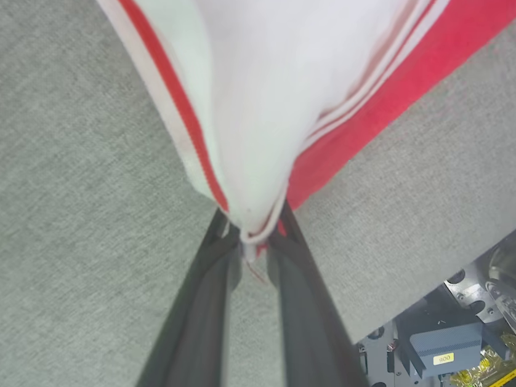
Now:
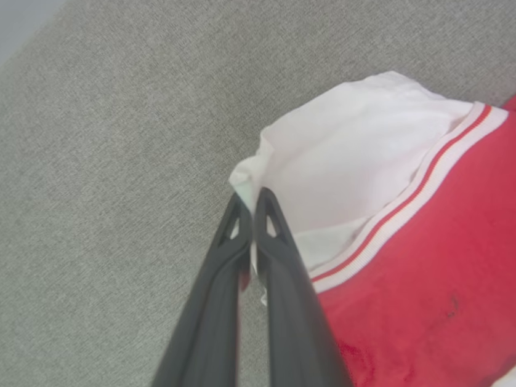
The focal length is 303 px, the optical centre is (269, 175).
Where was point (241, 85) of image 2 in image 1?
out of view
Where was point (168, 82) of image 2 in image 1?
out of view
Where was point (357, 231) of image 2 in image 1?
out of view
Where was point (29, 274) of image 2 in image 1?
out of view
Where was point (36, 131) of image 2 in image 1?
out of view
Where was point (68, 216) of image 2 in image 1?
out of view
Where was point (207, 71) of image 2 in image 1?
out of view
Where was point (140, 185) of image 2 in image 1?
out of view
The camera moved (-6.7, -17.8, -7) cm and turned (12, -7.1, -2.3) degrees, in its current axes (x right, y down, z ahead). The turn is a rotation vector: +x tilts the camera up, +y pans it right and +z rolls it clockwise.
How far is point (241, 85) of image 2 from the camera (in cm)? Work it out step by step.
Match in image 1: out of view, so can't triangulate
Depth ≈ 18.7 cm
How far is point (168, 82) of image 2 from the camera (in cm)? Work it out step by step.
Match in image 1: out of view, so can't triangulate
Depth ≈ 19.1 cm
